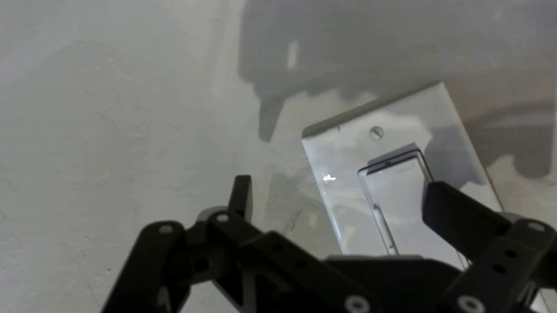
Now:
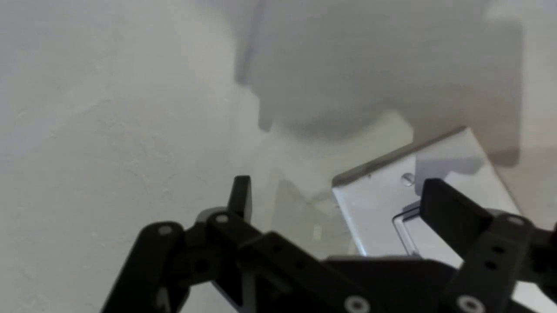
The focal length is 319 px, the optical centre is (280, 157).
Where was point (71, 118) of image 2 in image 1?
[44, 58]
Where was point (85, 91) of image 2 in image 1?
[57, 30]
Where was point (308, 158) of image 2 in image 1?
[281, 109]
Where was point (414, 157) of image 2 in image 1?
[384, 111]
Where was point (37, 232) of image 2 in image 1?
[13, 173]
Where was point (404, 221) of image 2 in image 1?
[368, 174]
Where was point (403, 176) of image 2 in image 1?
[371, 130]
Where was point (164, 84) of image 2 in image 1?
[138, 25]
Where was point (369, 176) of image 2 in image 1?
[338, 128]
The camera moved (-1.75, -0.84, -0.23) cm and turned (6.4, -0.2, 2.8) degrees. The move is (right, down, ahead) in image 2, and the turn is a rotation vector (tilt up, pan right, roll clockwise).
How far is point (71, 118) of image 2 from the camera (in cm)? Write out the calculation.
Same point in image 1: (44, 58)
Lens distortion: small
Without the rotation = (44, 58) rotated by (-6.4, 0.2, -2.8) degrees = (48, 107)
Shift in x = 48 − 71 = -23 px
Pixels from centre = 48 − 280 = -232 px
Depth = (focal length × move right − pixels from centre × move ahead) / shift = (319 × (-1.75) − (-232) × (-0.23)) / (-23) = (-558.25 − 53.36) / (-23) = -611.61 / (-23) = 26.6 cm
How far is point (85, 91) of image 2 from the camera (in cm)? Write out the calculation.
Same point in image 1: (57, 30)
Lens distortion: small
Without the rotation = (57, 30) rotated by (-6.4, 0.2, -2.8) degrees = (62, 80)
Shift in x = 62 − 85 = -23 px
Pixels from centre = 62 − 280 = -218 px
Depth = (focal length × move right − pixels from centre × move ahead) / shift = (319 × (-1.75) − (-218) × (-0.23)) / (-23) = (-558.25 − 50.14) / (-23) = -608.39 / (-23) = 26.5 cm
